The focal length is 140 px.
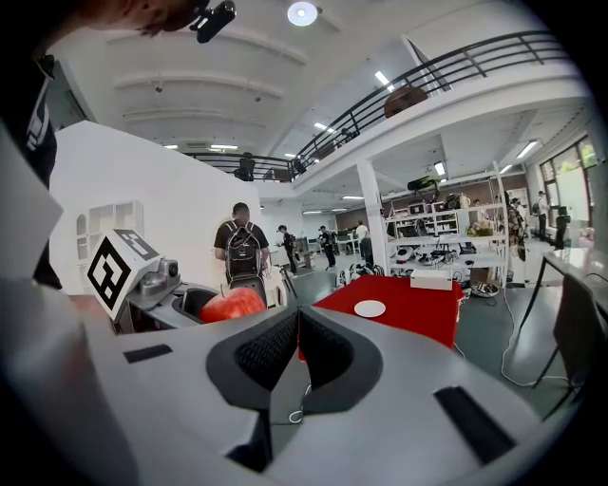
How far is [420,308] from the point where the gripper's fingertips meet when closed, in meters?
0.761

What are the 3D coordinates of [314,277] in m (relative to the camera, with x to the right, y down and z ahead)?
(0.330, 1.063, 3.802)

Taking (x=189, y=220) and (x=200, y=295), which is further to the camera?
(x=189, y=220)

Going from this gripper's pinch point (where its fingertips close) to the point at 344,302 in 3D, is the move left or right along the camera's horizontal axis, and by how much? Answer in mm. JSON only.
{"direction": "right", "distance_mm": 255}

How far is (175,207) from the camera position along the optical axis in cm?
139.2

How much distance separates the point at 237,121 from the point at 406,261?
7087mm

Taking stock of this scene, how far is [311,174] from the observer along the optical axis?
3578mm

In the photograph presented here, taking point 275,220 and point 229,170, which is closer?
point 229,170

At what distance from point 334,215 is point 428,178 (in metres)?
5.031

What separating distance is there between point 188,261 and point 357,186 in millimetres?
5181

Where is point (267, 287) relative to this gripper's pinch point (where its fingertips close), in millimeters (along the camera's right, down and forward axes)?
(-451, 578, 1671)

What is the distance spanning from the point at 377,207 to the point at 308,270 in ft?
10.064

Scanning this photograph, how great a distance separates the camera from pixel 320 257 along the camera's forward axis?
239.37 inches

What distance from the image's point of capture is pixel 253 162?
397.4cm

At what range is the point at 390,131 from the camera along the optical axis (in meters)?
1.853

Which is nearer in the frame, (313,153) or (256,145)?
(313,153)

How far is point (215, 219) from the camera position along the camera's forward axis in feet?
5.871

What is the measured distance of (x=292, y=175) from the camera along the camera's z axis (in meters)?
4.815

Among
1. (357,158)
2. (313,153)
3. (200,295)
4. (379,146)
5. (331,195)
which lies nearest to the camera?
(200,295)

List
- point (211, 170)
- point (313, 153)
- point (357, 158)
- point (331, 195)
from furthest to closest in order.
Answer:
point (331, 195) > point (313, 153) > point (357, 158) > point (211, 170)

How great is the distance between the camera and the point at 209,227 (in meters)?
1.727

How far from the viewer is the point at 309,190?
406.2cm

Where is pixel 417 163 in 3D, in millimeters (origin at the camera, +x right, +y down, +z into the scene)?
(3144, -2054, 3044)

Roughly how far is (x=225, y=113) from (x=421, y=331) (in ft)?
22.034

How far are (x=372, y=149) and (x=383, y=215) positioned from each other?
4.079 ft

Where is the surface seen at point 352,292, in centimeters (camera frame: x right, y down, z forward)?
(33.3, 36.1, 89.0)

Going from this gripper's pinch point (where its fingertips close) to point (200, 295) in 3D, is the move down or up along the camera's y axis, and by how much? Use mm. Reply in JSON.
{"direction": "down", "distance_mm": 30}
